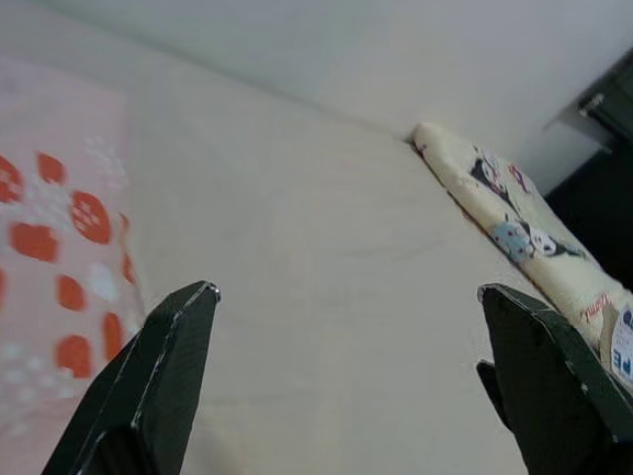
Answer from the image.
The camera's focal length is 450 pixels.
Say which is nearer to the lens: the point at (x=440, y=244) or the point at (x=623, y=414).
the point at (x=623, y=414)
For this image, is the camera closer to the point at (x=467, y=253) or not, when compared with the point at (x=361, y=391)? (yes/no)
no
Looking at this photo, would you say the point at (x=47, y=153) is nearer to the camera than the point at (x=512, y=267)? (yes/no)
yes
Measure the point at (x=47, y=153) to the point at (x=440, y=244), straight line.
78.5 centimeters
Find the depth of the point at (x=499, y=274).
103.6 centimeters
